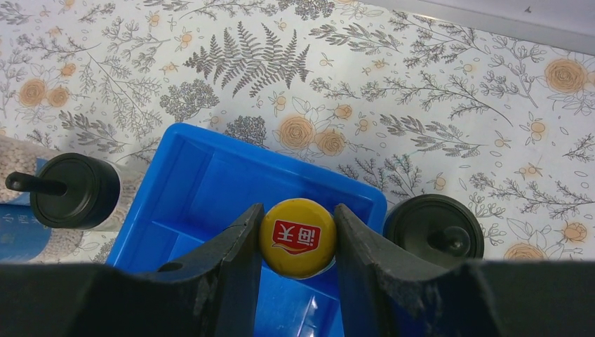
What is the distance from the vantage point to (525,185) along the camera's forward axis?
29.9 cm

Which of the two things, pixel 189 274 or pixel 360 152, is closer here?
pixel 189 274

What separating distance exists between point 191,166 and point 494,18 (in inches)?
14.66

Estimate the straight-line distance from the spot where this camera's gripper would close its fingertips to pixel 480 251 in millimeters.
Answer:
128

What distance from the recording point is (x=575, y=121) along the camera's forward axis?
1.003ft

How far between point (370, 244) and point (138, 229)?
0.761 feet

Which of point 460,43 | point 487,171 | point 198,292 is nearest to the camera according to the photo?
point 198,292

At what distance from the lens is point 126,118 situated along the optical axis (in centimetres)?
37.2

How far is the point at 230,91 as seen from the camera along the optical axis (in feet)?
1.186

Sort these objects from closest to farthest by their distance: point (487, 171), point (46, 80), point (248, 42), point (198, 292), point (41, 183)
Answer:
1. point (198, 292)
2. point (41, 183)
3. point (487, 171)
4. point (248, 42)
5. point (46, 80)

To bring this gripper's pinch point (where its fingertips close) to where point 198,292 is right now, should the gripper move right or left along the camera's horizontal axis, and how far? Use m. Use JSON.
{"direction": "left", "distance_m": 0.018}

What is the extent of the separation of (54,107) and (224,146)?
11.57 inches

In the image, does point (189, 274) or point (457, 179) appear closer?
point (189, 274)

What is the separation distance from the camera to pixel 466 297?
3.5 cm

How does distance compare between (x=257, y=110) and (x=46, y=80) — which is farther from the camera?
(x=46, y=80)

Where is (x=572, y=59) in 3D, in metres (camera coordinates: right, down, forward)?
(0.289, -0.119, 0.319)

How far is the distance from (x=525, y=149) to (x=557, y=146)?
0.099 ft

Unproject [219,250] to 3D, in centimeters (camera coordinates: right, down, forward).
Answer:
(-2.3, 2.3, 8.7)

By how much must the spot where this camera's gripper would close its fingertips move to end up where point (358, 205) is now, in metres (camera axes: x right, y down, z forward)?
(0.048, 0.009, 0.097)

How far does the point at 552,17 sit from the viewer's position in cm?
32.6

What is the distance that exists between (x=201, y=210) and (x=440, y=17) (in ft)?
1.148

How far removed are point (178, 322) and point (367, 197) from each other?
0.193 m

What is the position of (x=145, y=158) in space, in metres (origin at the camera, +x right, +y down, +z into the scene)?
(-0.183, -0.016, 0.357)

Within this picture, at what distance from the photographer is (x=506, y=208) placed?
0.297 m

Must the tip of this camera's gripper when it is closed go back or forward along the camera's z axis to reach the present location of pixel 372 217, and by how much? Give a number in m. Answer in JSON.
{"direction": "forward", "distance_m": 0.079}

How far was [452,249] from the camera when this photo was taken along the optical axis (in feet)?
0.531

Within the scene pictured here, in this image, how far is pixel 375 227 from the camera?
22.7 cm
